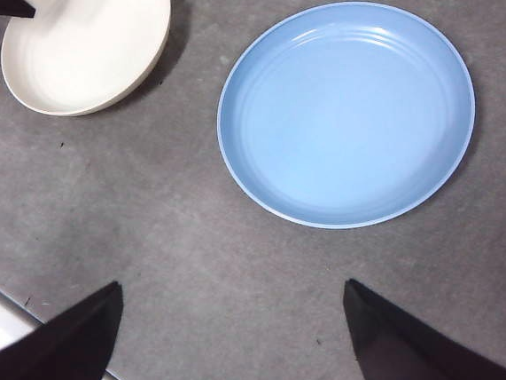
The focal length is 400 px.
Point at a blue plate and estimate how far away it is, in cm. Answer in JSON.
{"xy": [346, 109], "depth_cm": 34.2}
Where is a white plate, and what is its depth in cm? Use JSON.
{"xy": [83, 49], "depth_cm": 44.1}
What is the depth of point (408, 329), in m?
0.09
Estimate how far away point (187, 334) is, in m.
0.33
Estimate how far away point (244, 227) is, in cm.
34.1
